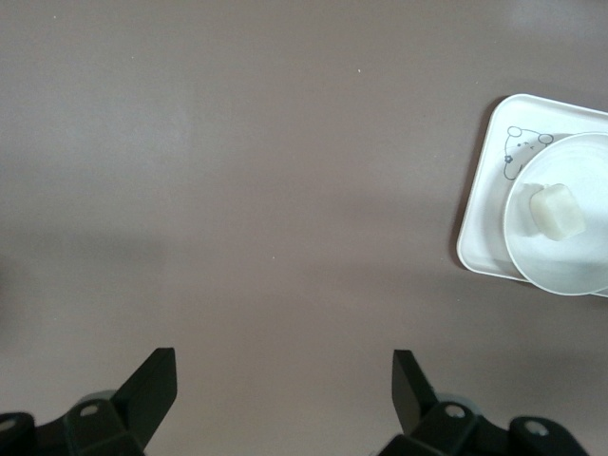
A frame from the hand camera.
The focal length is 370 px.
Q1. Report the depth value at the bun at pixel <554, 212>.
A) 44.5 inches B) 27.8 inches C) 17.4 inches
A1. C

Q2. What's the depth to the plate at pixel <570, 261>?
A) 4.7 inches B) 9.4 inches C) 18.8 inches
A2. C

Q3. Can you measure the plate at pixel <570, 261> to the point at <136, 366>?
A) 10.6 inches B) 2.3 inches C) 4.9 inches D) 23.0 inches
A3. D

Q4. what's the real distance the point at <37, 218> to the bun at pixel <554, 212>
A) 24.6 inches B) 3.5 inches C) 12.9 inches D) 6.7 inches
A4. A

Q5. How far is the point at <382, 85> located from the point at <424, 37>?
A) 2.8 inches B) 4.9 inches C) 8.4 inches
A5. A

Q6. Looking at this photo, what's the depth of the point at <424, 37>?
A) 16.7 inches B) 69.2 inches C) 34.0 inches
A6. A

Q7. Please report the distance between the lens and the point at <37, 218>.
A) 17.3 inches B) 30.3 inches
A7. A

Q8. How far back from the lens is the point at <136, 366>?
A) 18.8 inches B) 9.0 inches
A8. A

